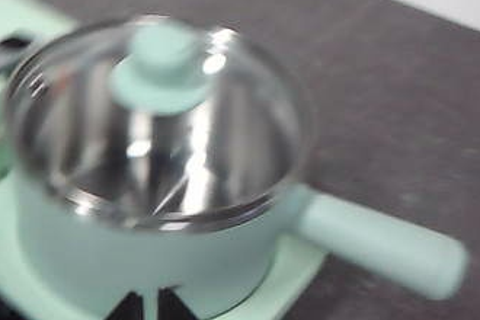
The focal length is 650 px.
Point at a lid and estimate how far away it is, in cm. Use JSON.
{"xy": [224, 121], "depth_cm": 37.0}
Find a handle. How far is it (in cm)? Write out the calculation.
Position in the image: (402, 252)
Endpoints: (365, 266), (385, 216)
Apparent span = sqrt((385 - 365)^2 + (266 - 216)^2) = 54 px
Physical span ≈ 2.7 cm
Depth = focal length * physical span / apparent span = 650 * 2.7 / 54 = 32.5 cm
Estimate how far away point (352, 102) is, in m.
0.593
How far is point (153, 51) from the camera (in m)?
0.305
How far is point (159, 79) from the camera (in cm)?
31.2
